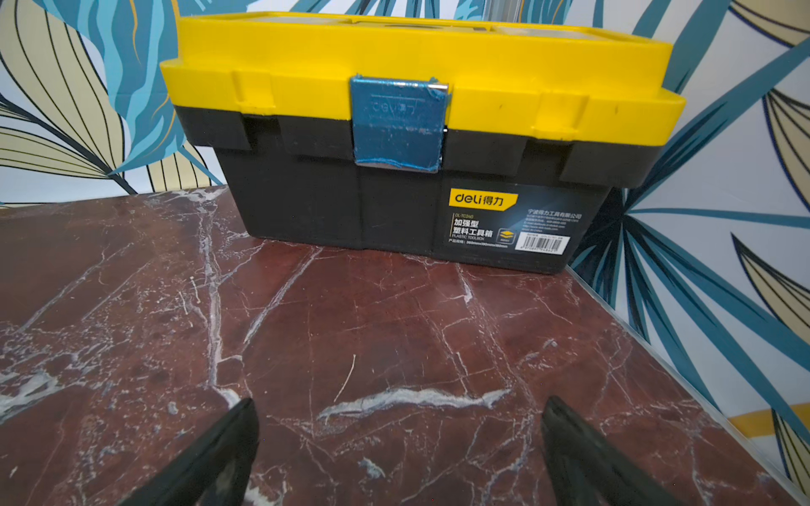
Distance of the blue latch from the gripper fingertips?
About 16.9 centimetres
